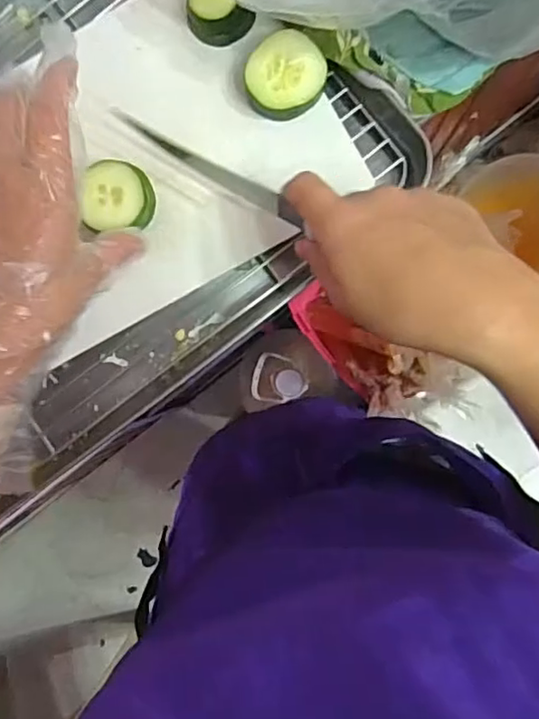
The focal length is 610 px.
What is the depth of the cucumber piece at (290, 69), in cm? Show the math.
Edges: (285, 28), (285, 120)
Actual span ≈ 5.5 cm
Span in the image = 120 − 28 = 92 px
Depth = focal length × actual span ÷ span in the image = 610 × 5.5 ÷ 92 = 36.5 cm
